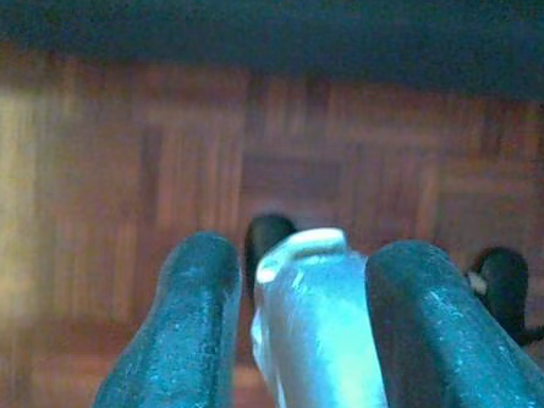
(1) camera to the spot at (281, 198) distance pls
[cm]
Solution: 64.1
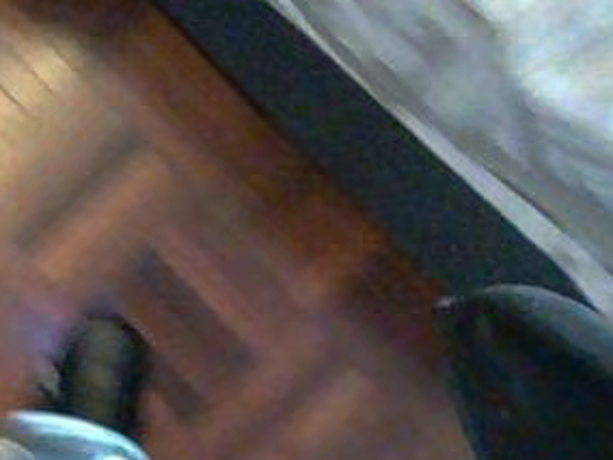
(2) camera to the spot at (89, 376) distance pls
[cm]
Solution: 61.7
